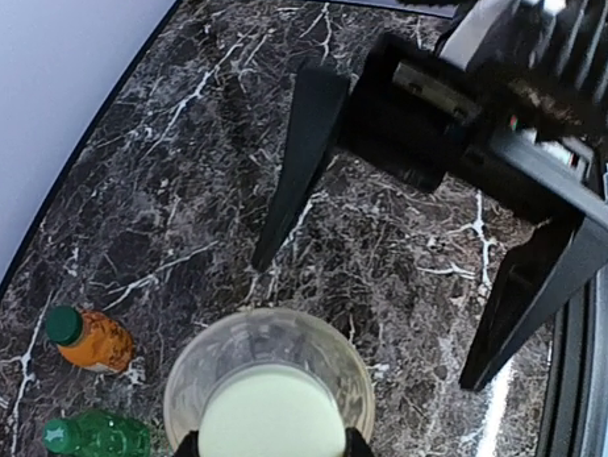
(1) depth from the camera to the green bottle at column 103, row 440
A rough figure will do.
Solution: Roughly 35 cm
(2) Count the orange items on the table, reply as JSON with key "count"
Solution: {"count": 1}
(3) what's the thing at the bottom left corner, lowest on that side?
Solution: It's a green bottle lying on its side.
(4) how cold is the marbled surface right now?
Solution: Can't tell from a photo
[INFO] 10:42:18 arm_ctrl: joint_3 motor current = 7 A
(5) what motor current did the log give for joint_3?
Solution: 7 A
